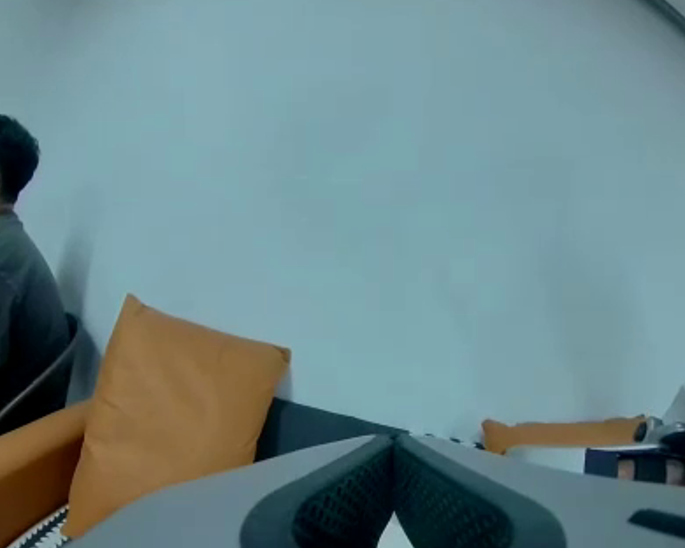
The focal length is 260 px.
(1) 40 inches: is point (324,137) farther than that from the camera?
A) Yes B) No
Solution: B) No
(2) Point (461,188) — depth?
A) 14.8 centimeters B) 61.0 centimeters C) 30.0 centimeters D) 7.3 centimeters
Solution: B) 61.0 centimeters
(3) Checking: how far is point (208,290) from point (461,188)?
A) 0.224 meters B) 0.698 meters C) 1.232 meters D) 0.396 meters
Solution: B) 0.698 meters
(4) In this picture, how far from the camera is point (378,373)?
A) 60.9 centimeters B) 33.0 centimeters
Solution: A) 60.9 centimeters
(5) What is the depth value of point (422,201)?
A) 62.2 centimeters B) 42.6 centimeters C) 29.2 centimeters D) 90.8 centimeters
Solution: A) 62.2 centimeters
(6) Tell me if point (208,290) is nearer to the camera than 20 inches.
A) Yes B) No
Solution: B) No
